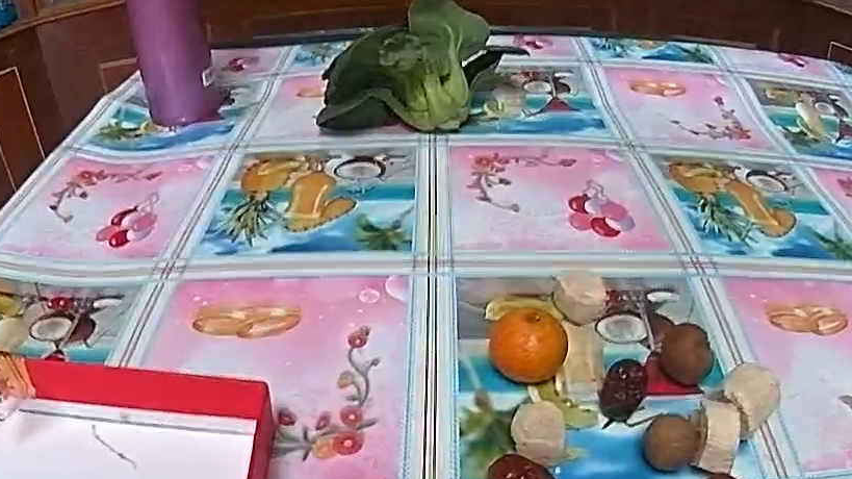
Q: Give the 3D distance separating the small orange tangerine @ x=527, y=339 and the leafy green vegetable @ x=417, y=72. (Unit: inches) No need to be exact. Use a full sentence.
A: The segment joining the small orange tangerine @ x=527, y=339 and the leafy green vegetable @ x=417, y=72 has a length of 9 inches.
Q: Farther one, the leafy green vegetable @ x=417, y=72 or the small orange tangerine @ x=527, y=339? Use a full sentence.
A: Comparing how far the leafy green vegetable @ x=417, y=72 and the small orange tangerine @ x=527, y=339 are from the camera, the farther is the leafy green vegetable.
